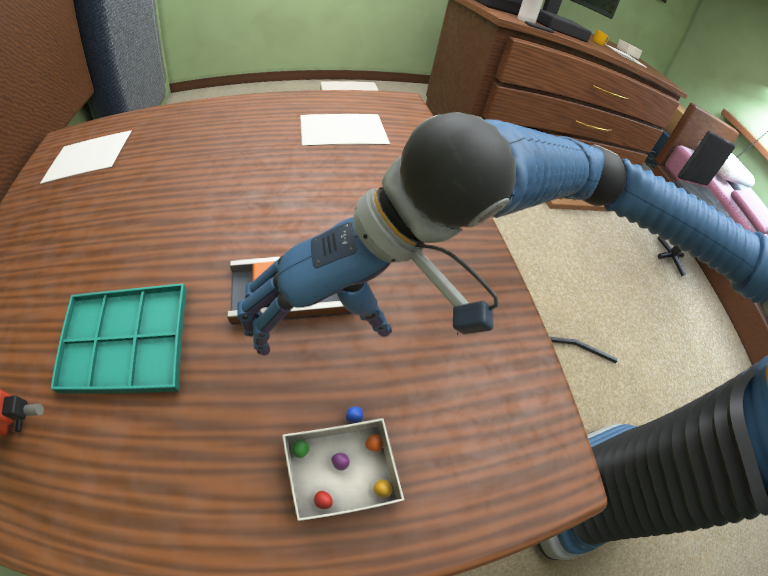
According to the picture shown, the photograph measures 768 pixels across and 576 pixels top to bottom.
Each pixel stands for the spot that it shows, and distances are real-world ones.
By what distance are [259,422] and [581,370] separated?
149.2cm

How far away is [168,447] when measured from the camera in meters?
0.402

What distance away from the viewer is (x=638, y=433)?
2.500ft

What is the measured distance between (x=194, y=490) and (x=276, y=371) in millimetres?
210

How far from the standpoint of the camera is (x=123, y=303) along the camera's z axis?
1.654ft

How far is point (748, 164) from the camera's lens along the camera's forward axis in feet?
7.268

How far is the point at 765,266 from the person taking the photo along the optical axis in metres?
0.394

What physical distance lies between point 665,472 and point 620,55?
264.1cm

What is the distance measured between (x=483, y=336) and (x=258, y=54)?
2977 mm

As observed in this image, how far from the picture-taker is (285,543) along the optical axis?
0.361m

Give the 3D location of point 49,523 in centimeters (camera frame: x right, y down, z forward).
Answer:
(-49.0, 34.5, 28.0)

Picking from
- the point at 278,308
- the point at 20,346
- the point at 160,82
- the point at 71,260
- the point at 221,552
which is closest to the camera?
the point at 278,308

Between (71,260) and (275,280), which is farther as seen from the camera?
(71,260)

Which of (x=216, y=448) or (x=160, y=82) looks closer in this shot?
(x=216, y=448)

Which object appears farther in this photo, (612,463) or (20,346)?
(612,463)

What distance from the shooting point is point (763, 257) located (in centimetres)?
39.5

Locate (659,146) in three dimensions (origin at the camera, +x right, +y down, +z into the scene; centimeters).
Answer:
(285.5, -146.6, 277.3)

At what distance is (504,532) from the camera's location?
39.9 cm

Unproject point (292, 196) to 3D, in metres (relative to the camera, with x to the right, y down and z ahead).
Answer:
(-0.187, -0.187, 0.706)

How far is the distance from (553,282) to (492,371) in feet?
4.610

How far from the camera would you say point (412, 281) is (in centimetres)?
62.4

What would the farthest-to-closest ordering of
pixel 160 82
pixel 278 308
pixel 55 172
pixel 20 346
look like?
pixel 160 82 → pixel 55 172 → pixel 20 346 → pixel 278 308

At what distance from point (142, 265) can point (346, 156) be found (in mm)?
511
